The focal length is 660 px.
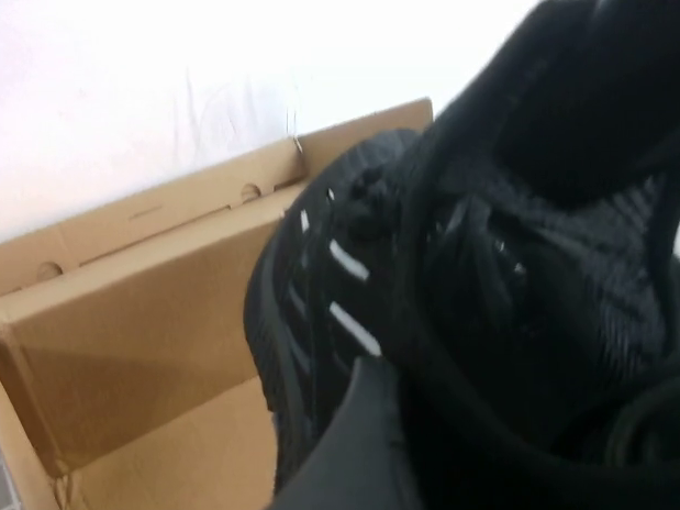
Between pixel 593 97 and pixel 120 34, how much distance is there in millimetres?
463

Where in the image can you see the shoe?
[514,248]

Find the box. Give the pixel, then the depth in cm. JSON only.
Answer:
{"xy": [151, 323], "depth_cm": 39.9}

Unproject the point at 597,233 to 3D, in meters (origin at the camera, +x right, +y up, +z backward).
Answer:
(0.055, 0.005, -0.144)

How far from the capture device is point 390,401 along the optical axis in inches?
2.94

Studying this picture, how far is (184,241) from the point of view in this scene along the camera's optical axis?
445mm

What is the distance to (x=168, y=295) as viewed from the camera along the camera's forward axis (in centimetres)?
39.7

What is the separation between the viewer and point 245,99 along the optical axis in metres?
0.592

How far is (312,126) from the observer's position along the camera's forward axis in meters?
0.644

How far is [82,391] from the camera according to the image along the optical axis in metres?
0.395

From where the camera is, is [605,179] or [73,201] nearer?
[605,179]

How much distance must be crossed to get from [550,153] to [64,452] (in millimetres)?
374

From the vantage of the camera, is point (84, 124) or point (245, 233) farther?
point (84, 124)

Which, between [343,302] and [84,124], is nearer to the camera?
[343,302]

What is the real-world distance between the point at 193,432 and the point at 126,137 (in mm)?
254

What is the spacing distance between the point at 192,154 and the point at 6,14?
0.584 ft

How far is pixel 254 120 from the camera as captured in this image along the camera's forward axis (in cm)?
60.6

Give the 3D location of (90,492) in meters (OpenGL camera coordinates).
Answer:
(-0.152, -0.145, -0.404)

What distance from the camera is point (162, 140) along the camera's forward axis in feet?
1.862
